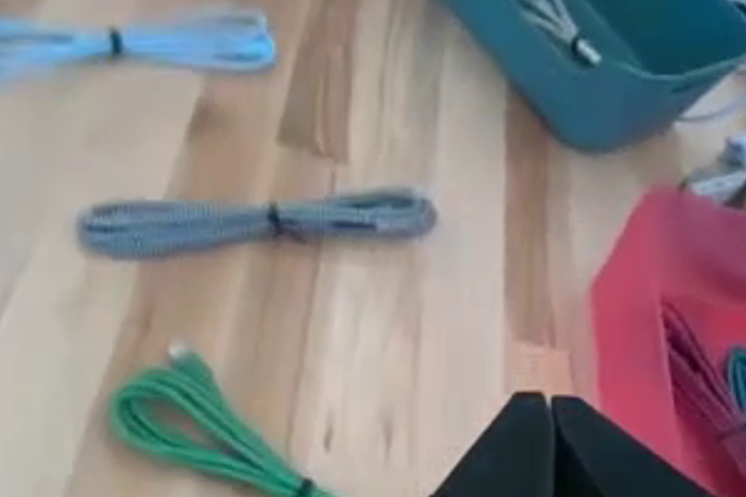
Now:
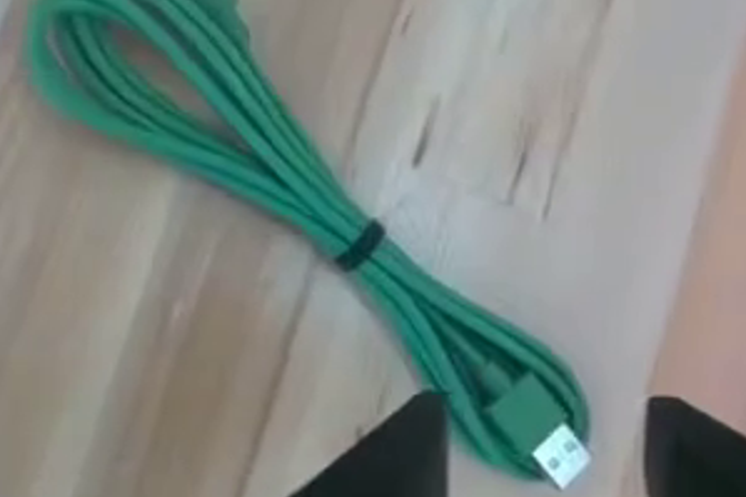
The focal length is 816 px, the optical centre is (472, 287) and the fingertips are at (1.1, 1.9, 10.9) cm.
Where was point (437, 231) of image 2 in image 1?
[347, 483]
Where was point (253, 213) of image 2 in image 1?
[237, 492]
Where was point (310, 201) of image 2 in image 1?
[270, 470]
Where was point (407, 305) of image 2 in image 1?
out of view
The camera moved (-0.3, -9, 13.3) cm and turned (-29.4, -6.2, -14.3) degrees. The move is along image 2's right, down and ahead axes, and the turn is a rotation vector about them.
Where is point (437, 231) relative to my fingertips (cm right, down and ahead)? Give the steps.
In image 1: (347, 483)
Lens distortion: small
Without the rotation = (347, 483) rotated by (29.4, 6.2, 14.3) degrees = (445, 32)
Shift in y = 32 - 231 = -199 px
Pixels from centre = 32 - 287 = -255 px
Depth = (focal length * move down - pixels from centre * move ahead) / shift = (816 * (-9) - (-255) * 13.3) / (-199) = (-7344 - (-3391.5)) / (-199) = -3952.5 / (-199) = 19.9 cm
Right of the camera = (x - centre x) * depth / focal length = (437 - 472) * 19.9 / 816 = -0.9 cm
Down from the camera = (y - centre y) * depth / focal length = (231 - 287) * 19.9 / 816 = -1.4 cm
Offset = (right, down, depth) - fingertips = (-0.9, -1.4, 19.9) - (1.1, 1.9, 10.9) = (-2.0, -3.3, 9.0) cm
Between the fingers? no
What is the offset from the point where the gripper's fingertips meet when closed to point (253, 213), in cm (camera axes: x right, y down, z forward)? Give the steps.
In image 1: (237, 492)
Lens distortion: small
Without the rotation = (237, 492) rotated by (29.4, 6.2, 14.3) degrees = (337, 14)
Shift in y = 14 - 213 = -199 px
Pixels from centre = 14 - 287 = -273 px
Depth = (focal length * move down - pixels from centre * move ahead) / shift = (816 * (-9) - (-273) * 13.3) / (-199) = (-7344 - (-3630.9)) / (-199) = -3713.1 / (-199) = 18.7 cm
Right of the camera = (x - centre x) * depth / focal length = (253 - 472) * 18.7 / 816 = -5.0 cm
Down from the camera = (y - centre y) * depth / focal length = (213 - 287) * 18.7 / 816 = -1.7 cm
Offset = (right, down, depth) - fingertips = (-5.0, -1.7, 18.7) - (1.1, 1.9, 10.9) = (-6.1, -3.6, 7.8) cm
Between the fingers? no
